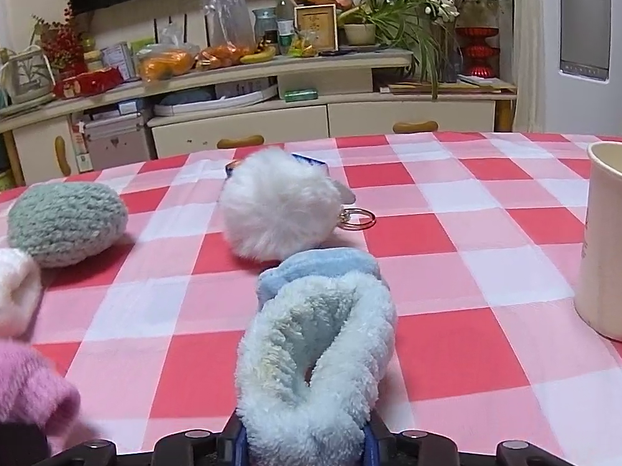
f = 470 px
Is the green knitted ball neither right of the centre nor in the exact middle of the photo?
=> Yes.
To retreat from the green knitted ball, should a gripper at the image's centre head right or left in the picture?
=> Right.
